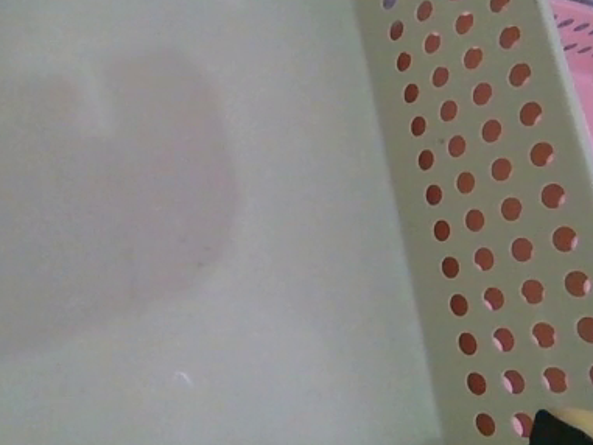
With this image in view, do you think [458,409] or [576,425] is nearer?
[576,425]

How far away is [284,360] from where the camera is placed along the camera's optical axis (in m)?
0.211

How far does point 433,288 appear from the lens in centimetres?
24.3

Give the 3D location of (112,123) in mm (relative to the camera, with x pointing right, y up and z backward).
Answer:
(-61, 33, -197)

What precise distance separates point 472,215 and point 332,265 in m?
0.053

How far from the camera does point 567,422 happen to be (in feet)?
0.291

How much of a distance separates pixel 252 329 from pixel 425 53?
0.125 meters

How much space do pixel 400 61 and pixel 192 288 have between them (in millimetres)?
129

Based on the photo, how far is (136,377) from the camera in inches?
7.09

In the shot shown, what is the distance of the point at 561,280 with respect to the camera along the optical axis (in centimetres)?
20.0

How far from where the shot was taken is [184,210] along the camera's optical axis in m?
0.204

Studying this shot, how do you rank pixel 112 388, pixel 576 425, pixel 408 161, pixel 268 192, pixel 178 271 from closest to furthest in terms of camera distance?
pixel 576 425, pixel 112 388, pixel 178 271, pixel 268 192, pixel 408 161

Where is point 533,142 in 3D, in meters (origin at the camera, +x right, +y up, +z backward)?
(0.075, 0.026, -0.206)

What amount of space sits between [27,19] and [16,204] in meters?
0.063

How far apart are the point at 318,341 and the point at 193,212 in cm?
6.4

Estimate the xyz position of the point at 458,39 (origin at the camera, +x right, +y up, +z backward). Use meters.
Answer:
(0.058, 0.066, -0.230)

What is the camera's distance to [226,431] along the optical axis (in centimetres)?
19.2

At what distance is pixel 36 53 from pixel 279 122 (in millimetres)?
92

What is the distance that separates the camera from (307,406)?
211 millimetres

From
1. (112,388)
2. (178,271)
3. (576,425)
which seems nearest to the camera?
(576,425)

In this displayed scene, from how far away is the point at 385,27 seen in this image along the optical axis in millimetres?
261

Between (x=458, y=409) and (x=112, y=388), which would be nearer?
(x=112, y=388)

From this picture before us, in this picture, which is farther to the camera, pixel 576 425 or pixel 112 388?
pixel 112 388
